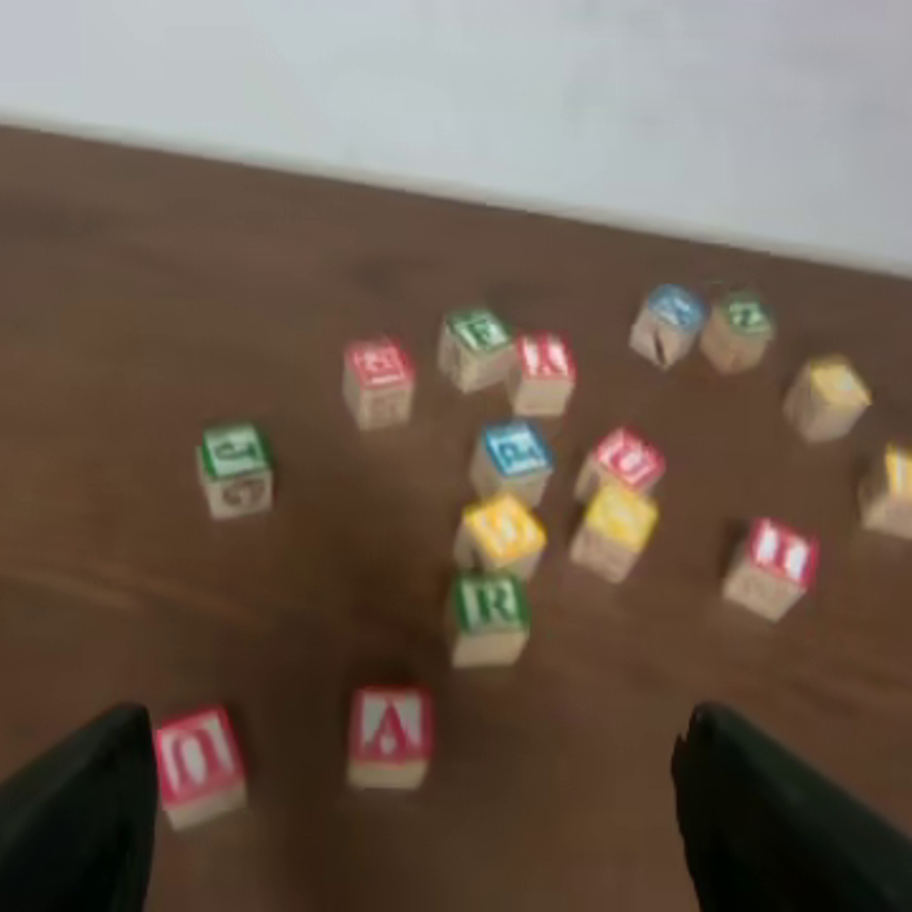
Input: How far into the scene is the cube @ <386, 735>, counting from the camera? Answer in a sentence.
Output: Its depth is about 31.8 centimetres.
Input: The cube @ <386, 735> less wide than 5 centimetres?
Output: yes
